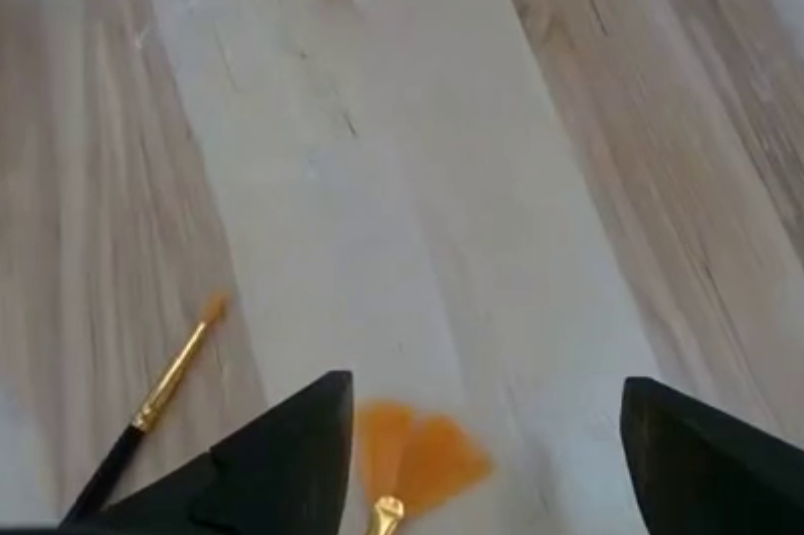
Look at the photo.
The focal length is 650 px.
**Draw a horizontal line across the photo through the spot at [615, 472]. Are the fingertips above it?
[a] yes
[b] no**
[a] yes

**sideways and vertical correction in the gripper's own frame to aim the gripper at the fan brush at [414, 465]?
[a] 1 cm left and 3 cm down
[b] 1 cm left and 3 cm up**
[a] 1 cm left and 3 cm down

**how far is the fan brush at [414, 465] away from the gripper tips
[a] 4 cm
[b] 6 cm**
[a] 4 cm

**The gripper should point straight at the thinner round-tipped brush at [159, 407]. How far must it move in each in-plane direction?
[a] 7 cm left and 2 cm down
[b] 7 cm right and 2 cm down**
[a] 7 cm left and 2 cm down

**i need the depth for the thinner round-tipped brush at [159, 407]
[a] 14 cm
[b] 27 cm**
[a] 14 cm

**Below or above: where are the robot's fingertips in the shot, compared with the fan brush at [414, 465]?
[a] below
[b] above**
[b] above

